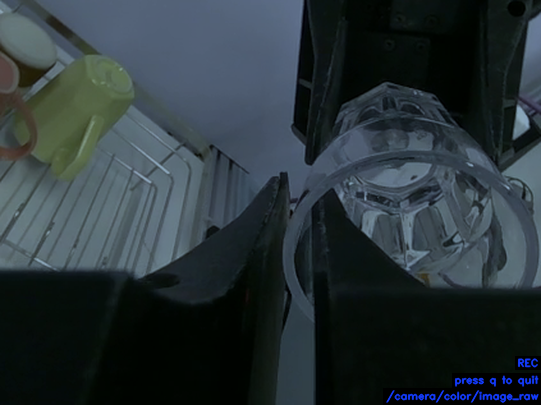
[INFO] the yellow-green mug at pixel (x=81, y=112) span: 0.128 meters
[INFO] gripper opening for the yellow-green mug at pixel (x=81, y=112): 0.078 meters
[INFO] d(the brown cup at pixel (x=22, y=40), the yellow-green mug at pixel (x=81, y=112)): 0.088 meters
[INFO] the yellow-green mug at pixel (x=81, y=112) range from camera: 0.501 meters
